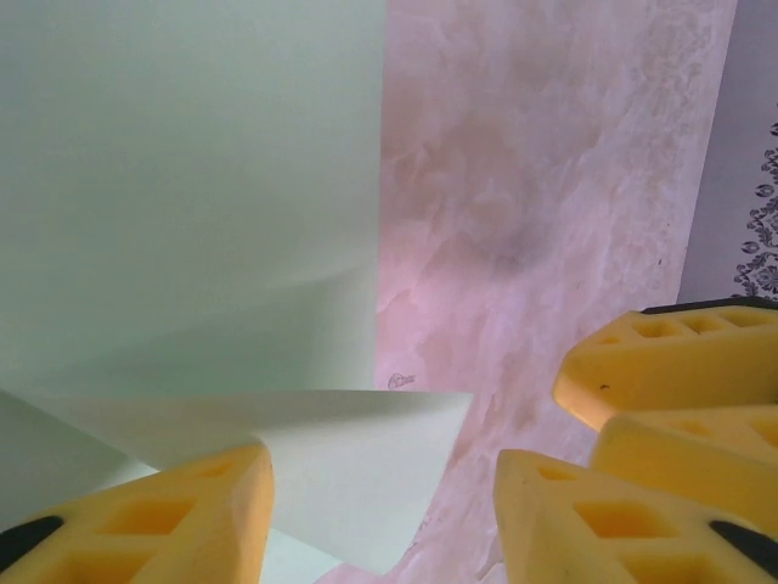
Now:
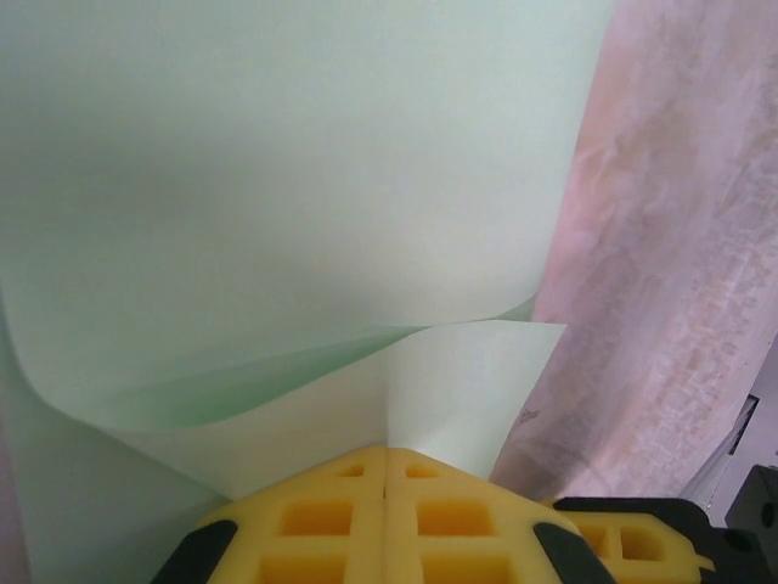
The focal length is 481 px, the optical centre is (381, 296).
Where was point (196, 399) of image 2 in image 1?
[78, 358]
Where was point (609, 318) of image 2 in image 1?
[466, 293]
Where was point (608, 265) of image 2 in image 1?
[449, 248]
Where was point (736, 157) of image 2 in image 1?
[560, 154]
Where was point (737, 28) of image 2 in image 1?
[519, 56]
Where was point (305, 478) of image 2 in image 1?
moved
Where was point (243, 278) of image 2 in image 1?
[103, 264]
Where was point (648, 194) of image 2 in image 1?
[473, 187]
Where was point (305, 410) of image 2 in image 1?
[175, 368]
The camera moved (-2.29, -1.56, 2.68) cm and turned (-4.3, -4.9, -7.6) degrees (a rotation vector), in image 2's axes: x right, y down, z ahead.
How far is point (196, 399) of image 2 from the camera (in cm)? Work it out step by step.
In image 1: (78, 358)
Lens distortion: small
With the camera's turn undone = (78, 358) rotated by (4.3, 4.9, 7.6) degrees = (131, 284)
Parallax in y = 284 − 399 = -115 px
Pixels from centre = 284 − 296 = -12 px
Depth = (focal length × move down − pixels from centre × move ahead) ÷ parallax = (481 × (-1.56) − (-12) × 2.68) ÷ (-115) = (-750.36 − (-32.16)) ÷ (-115) = -718.2 ÷ (-115) = 6.2 cm
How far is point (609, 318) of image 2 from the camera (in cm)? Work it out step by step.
In image 1: (466, 293)
Lens distortion: small
With the camera's turn undone = (466, 293) rotated by (4.3, 4.9, 7.6) degrees = (511, 271)
Parallax in x = 511 − 609 = -98 px
Pixels from centre = 511 − 381 = 130 px
Depth = (focal length × move right − pixels from centre × move ahead) ÷ parallax = (481 × (-2.29) − 130 × 2.68) ÷ (-98) = (-1101.49 − 348.4) ÷ (-98) = -1449.89 ÷ (-98) = 14.8 cm
